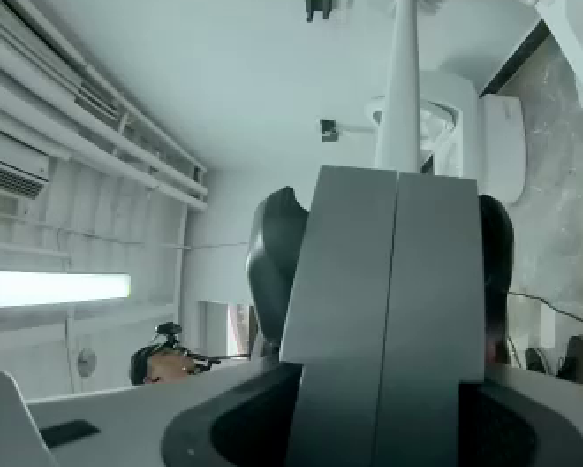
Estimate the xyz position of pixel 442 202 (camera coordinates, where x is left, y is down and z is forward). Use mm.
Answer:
(-55, -12, 88)

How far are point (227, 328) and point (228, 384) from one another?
354.0cm

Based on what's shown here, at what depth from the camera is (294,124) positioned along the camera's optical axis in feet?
7.217

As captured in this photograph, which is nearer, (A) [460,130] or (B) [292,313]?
(B) [292,313]

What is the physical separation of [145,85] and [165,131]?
755 millimetres

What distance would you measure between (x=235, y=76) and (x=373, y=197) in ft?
6.341

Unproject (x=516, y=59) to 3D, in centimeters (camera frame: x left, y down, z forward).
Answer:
(-114.3, -97.7, 93.5)

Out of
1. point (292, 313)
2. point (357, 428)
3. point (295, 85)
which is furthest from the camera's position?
point (295, 85)

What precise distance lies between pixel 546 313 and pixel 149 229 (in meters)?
3.600

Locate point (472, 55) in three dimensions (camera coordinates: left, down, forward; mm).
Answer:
(-903, -980, 1039)

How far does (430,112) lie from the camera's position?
1.093 metres

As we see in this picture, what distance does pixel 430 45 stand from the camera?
3.521 ft

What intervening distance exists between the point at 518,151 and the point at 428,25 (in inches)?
31.47

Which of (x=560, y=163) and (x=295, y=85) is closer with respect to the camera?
(x=560, y=163)

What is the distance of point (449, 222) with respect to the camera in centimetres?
8.5

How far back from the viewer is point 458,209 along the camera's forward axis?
0.279 ft

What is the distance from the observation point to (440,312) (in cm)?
7.5

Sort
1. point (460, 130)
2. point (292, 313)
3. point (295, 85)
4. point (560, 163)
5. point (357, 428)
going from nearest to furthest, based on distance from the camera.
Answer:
point (357, 428), point (292, 313), point (560, 163), point (460, 130), point (295, 85)

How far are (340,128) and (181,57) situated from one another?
1285mm

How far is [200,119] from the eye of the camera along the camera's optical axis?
231.1 cm

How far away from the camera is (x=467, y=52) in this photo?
1029 millimetres

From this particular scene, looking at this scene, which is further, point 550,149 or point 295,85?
point 295,85

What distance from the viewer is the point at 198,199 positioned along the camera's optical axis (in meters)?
3.526
